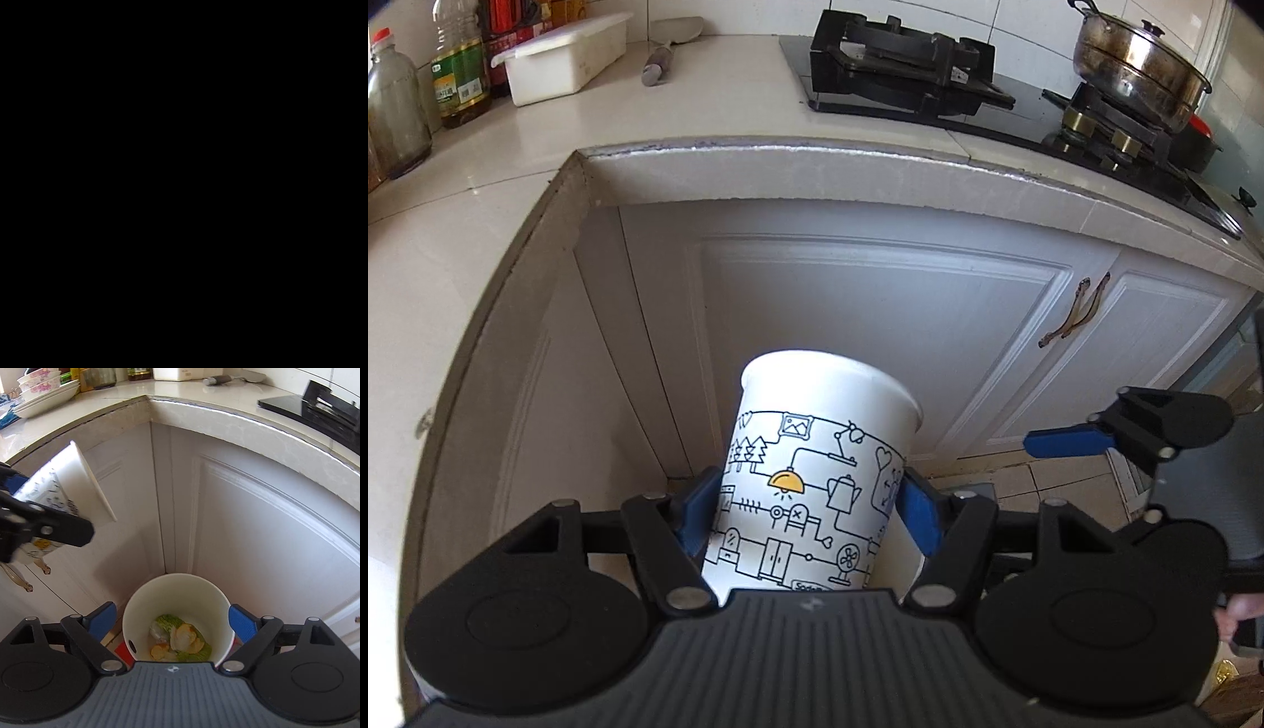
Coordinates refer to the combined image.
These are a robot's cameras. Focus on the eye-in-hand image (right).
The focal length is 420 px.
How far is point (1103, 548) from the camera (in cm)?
6.7
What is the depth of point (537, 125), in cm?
26.7
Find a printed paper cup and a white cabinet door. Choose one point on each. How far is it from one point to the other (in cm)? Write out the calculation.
Printed paper cup: at (816, 476), depth ≈ 11.2 cm
White cabinet door: at (873, 337), depth ≈ 52.2 cm
Gap across the image ≈ 10.8 cm
Depth gap = 52.2 − 11.2 = 41.0 cm
Distance = √(gap across the image² + depth gap²) = √(10.8² + 41.0²) = 42.4 cm
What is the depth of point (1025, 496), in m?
1.006
